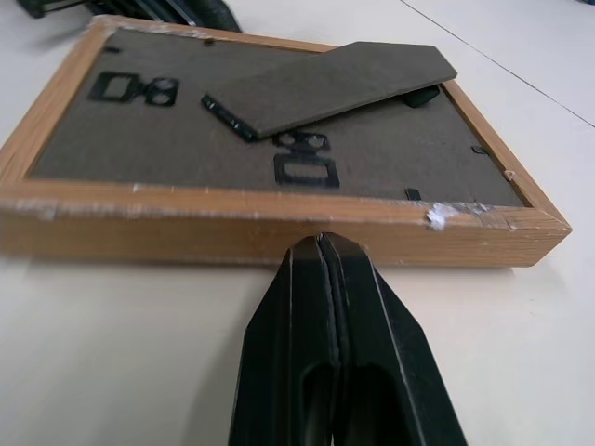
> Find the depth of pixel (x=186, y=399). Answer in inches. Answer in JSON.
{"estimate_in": 3.5}
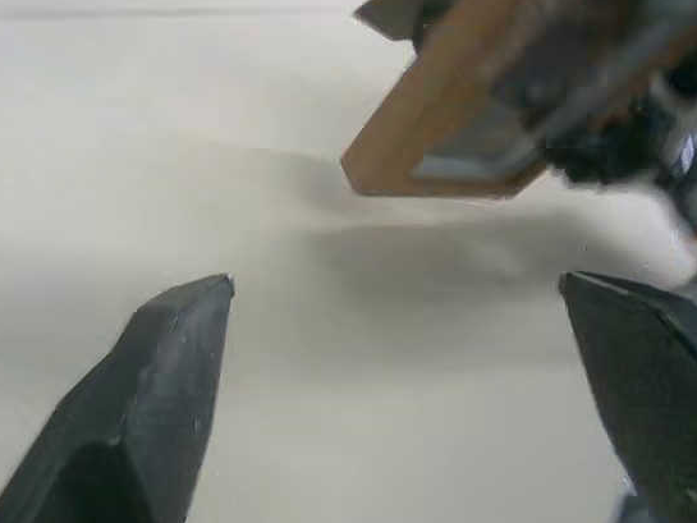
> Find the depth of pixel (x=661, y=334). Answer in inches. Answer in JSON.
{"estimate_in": 2.8}
